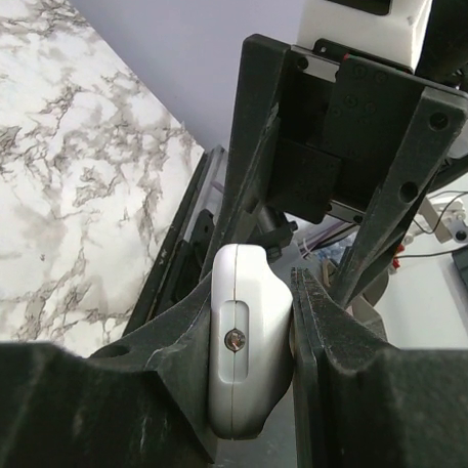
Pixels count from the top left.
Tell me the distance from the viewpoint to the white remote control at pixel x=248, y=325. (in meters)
~0.091 meters
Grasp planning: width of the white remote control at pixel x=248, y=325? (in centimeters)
~1.6 centimeters
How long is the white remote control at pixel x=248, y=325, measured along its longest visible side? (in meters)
~0.045 meters
